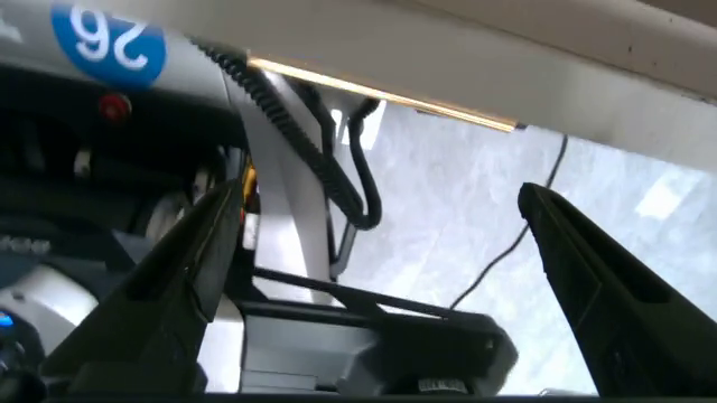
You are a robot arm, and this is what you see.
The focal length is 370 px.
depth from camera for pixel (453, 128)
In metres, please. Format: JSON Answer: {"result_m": 0.700}
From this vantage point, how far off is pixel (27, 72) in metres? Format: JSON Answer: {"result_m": 0.365}
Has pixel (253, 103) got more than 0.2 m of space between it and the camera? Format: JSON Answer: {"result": true}
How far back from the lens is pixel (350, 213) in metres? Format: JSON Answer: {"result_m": 0.504}
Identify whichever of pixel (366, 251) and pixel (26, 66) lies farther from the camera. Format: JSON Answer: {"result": "pixel (366, 251)"}
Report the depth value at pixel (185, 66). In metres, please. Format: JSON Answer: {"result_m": 0.366}
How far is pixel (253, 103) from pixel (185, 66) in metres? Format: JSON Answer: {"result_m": 0.074}
